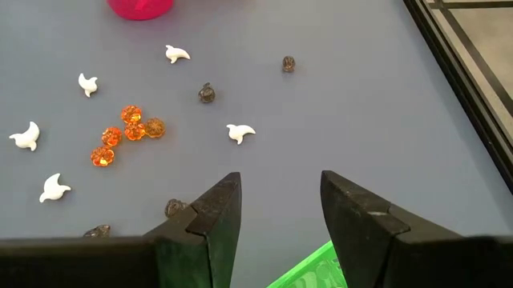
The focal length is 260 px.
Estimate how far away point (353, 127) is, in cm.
32.7
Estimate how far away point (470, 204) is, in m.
0.290
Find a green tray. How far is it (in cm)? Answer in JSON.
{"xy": [329, 276], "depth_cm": 24.7}
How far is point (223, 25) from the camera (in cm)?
40.0
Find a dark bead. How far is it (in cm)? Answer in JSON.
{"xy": [207, 94], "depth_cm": 32.9}
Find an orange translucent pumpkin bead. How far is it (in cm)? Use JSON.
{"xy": [131, 112], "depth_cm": 31.4}
